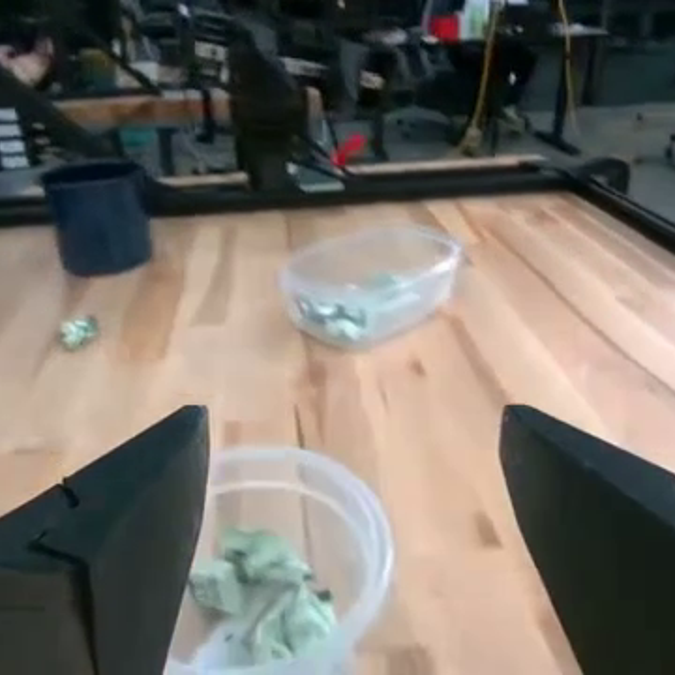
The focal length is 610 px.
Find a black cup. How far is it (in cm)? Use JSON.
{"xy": [100, 212], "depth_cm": 54.2}
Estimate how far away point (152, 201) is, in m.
0.715
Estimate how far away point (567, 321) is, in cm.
45.4
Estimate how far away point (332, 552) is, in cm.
27.2
